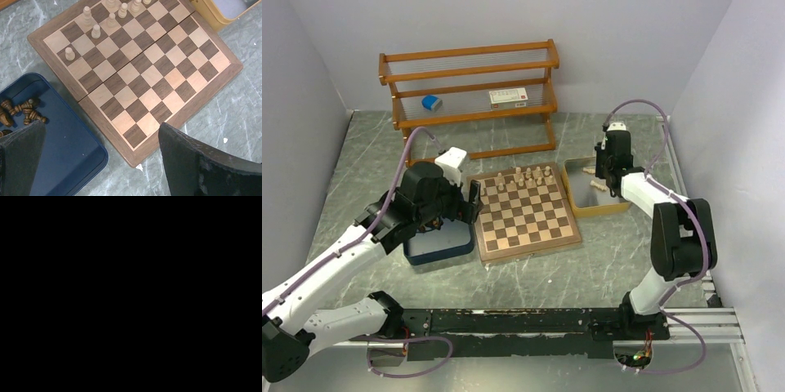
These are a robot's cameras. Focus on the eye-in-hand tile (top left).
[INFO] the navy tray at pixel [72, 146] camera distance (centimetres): 32.4
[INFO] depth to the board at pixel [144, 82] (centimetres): 34.7
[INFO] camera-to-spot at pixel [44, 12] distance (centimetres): 35.0
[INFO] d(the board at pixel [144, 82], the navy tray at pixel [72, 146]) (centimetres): 16.7
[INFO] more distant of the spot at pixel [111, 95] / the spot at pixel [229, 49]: spot at pixel [229, 49]
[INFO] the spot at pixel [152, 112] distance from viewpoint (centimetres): 34.2
